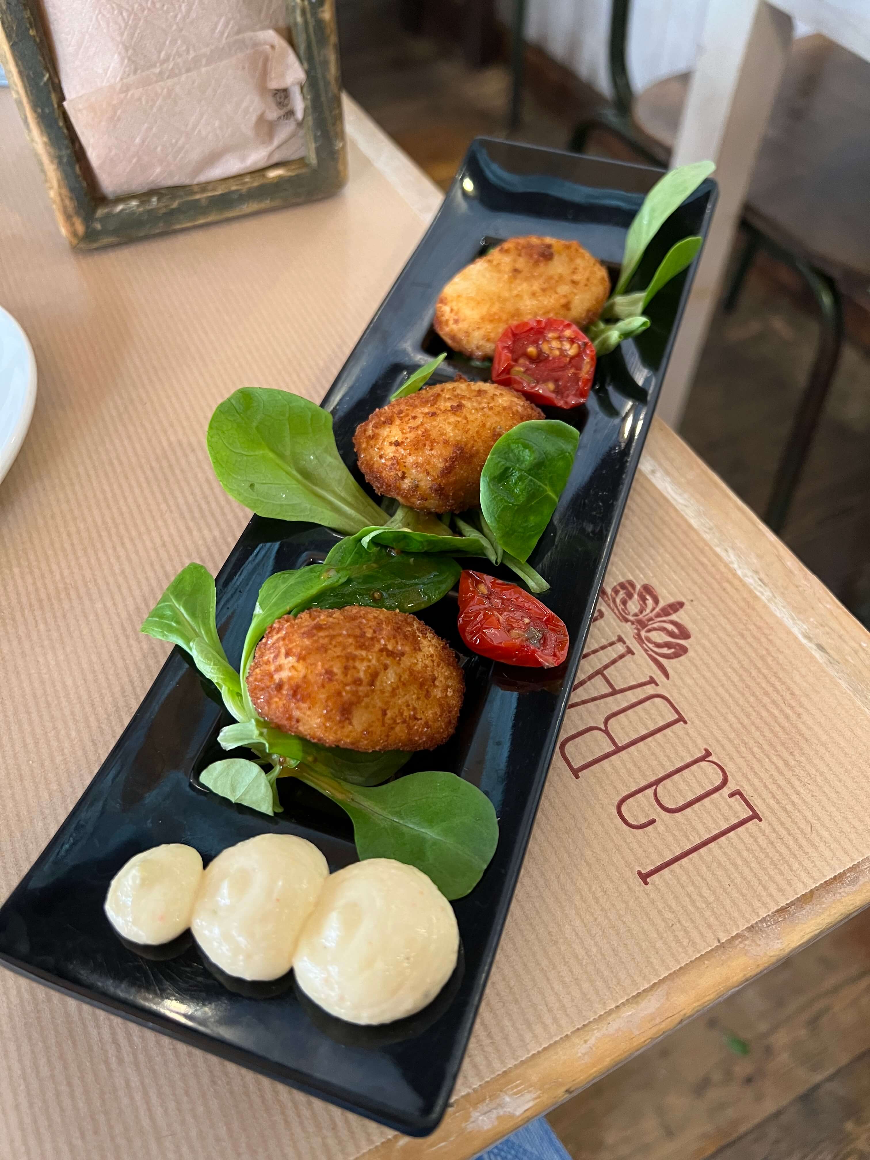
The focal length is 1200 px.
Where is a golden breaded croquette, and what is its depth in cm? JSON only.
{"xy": [356, 679], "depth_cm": 29.4}
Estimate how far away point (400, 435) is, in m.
0.35
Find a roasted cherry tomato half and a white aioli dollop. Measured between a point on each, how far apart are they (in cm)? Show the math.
Roasted cherry tomato half: at (509, 623), depth ≈ 32.0 cm
White aioli dollop: at (377, 943), depth ≈ 26.1 cm
Gap across the image ≈ 7.5 cm
Depth gap = 32.0 − 26.1 = 5.9 cm
Straight-line distance = √(gap across the image² + depth gap²) = √(7.5² + 5.9²) = 9.5 cm
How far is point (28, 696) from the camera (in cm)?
34.7
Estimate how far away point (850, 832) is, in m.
0.32
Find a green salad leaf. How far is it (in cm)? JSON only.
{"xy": [419, 825], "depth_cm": 28.7}
